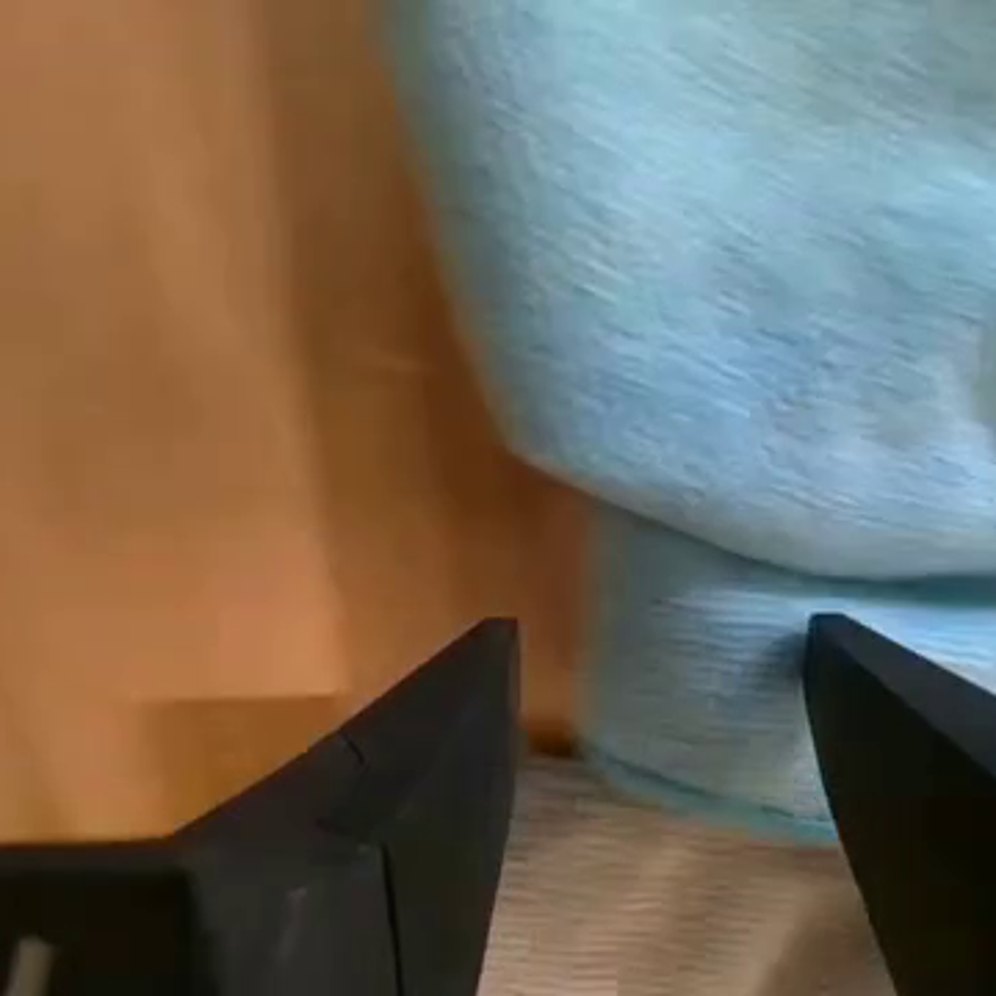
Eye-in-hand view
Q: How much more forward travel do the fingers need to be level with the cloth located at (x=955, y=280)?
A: 1.1 cm
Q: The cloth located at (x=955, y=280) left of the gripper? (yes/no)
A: no
